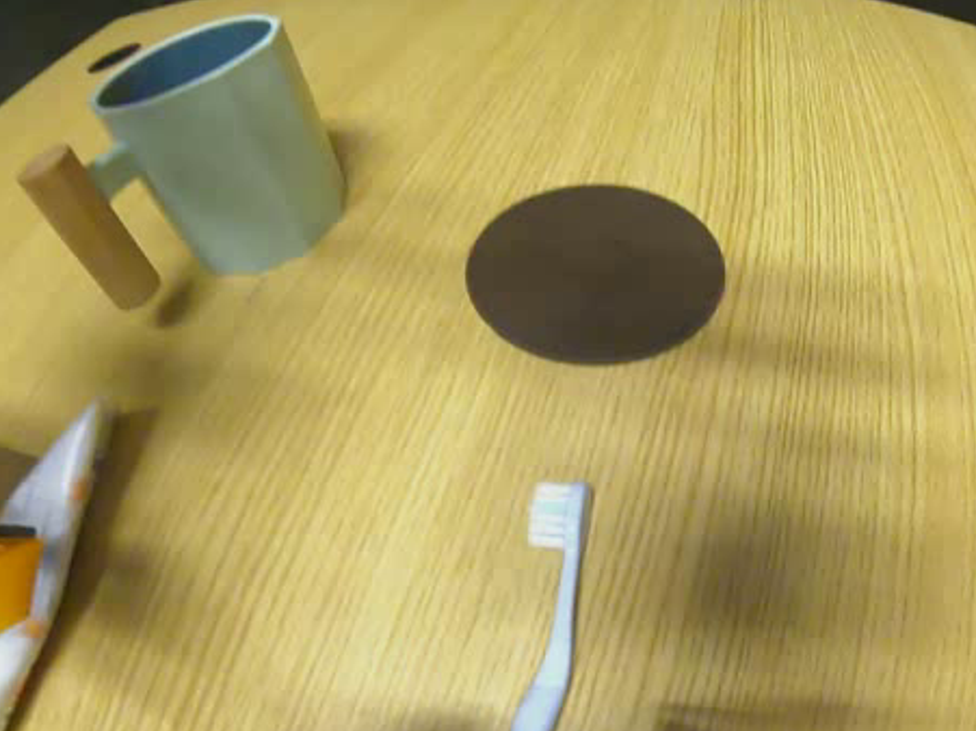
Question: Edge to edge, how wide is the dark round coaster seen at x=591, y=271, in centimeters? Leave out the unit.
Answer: 9.5

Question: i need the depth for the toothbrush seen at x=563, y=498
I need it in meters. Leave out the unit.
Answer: 0.202

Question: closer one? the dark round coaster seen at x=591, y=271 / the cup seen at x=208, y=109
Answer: cup

